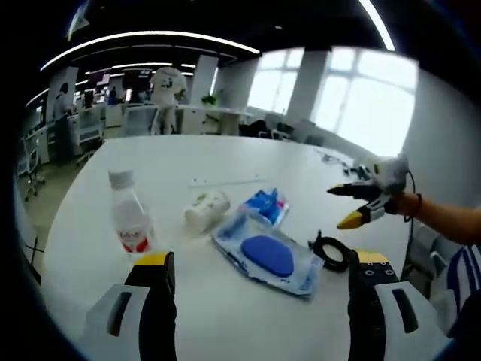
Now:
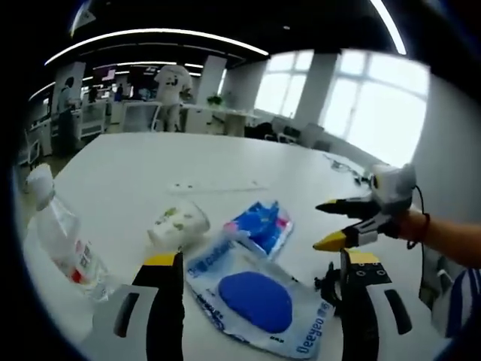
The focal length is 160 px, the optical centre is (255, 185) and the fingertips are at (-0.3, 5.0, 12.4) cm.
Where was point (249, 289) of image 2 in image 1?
[262, 247]
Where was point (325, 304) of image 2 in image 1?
[317, 258]
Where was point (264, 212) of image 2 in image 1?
[266, 197]
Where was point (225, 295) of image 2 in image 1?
[246, 252]
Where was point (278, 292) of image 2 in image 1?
[282, 249]
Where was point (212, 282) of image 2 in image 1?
[236, 243]
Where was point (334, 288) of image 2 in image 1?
[323, 249]
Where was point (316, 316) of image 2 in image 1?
[311, 265]
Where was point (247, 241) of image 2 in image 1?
[257, 215]
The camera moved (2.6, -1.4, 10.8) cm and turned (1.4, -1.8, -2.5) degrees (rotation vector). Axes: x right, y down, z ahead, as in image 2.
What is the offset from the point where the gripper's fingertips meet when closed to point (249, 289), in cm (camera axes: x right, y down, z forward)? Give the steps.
Same point in image 1: (262, 247)
Lens distortion: too large to triangulate
Estimated depth ≈ 18.3 cm
Right of the camera ≈ -0.9 cm
Down from the camera ≈ 14.1 cm
Offset = (right, down, depth) - fingertips = (-0.9, 14.1, 18.3) - (-0.3, 5.0, 12.4) = (-0.6, 9.1, 5.9) cm
If I closed now, would that point be between the fingertips? no
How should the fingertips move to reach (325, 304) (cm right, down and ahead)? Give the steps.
Same point in image 1: (317, 258)
Lens distortion: too large to triangulate
Estimated depth ≈ 17.0 cm
Right of the camera ≈ 10.3 cm
Down from the camera ≈ 17.7 cm
Offset = (right, down, depth) - fingertips = (10.3, 17.7, 17.0) - (-0.3, 5.0, 12.4) = (10.6, 12.7, 4.6) cm
If I closed now, would that point be between the fingertips? no
